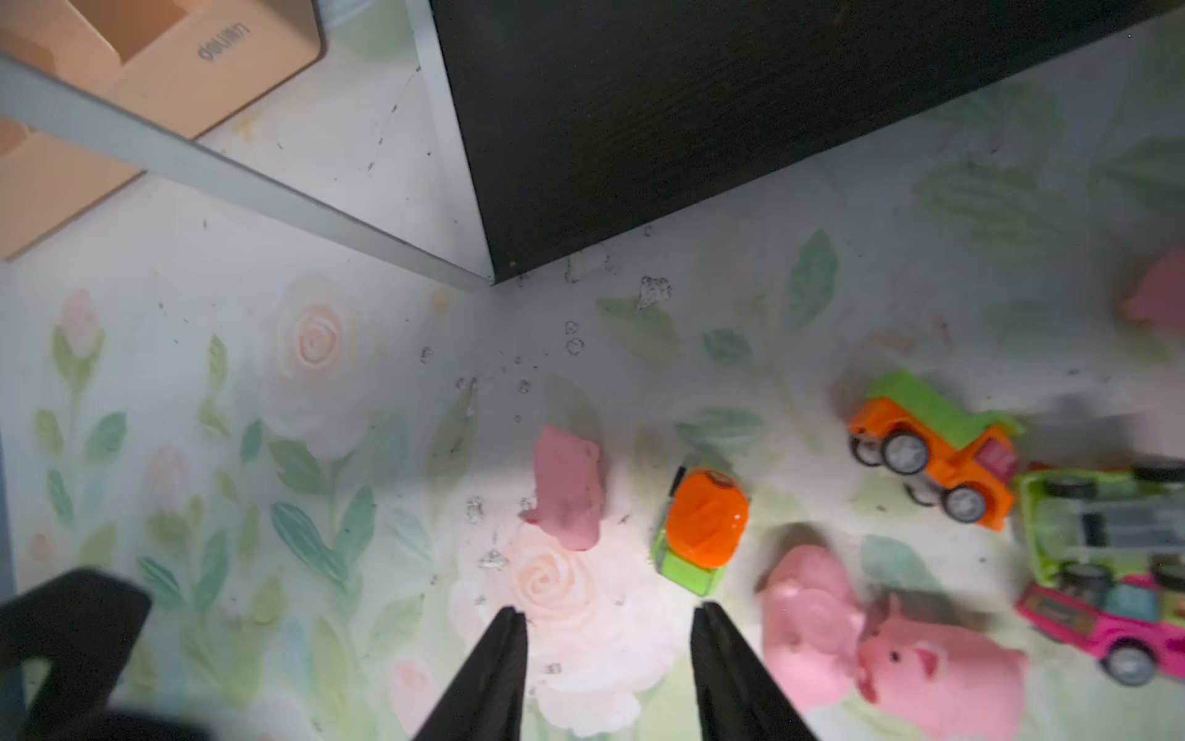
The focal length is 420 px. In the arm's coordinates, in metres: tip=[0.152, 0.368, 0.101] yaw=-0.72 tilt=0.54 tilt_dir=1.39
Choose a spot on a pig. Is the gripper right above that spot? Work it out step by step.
Pig: pixel (812, 615)
Where the gripper would land: (661, 505)
Gap right in the picture ≈ 0.057 m
Gap up in the picture ≈ -0.024 m
Picture right, in the arm's axes = (cos(yaw), sin(yaw)) = (cos(-0.72), sin(-0.72)) = (0.752, -0.659)
Picture up, in the arm's axes = (-sin(yaw), cos(yaw)) = (0.659, 0.752)
Move = gap right × picture right + gap up × picture up = 0.057 × (0.752, -0.659) + (-0.024) × (0.659, 0.752) = (0.027, -0.056) m
Target = tip + move = (0.152, 0.368) + (0.027, -0.056) = (0.179, 0.312) m
Length of the move = √(0.027² + (-0.056)²) = 0.062 m
Lined up (within 0.02 m)? 0.062 ≥ 0.02, so no
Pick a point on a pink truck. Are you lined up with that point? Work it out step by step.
Pink truck: pixel (1084, 621)
Where the gripper would land: (661, 505)
Gap right in the picture ≈ 0.132 m
Gap up in the picture ≈ -0.015 m
Picture right, in the arm's axes = (cos(yaw), sin(yaw)) = (cos(-0.72), sin(-0.72)) = (0.752, -0.659)
Picture up, in the arm's axes = (-sin(yaw), cos(yaw)) = (0.659, 0.752)
Move = gap right × picture right + gap up × picture up = 0.132 × (0.752, -0.659) + (-0.015) × (0.659, 0.752) = (0.089, -0.098) m
Target = tip + move = (0.152, 0.368) + (0.089, -0.098) = (0.241, 0.270) m
Length of the move = √(0.089² + (-0.098)²) = 0.132 m
Lined up (within 0.02 m)? 0.132 ≥ 0.02, so no
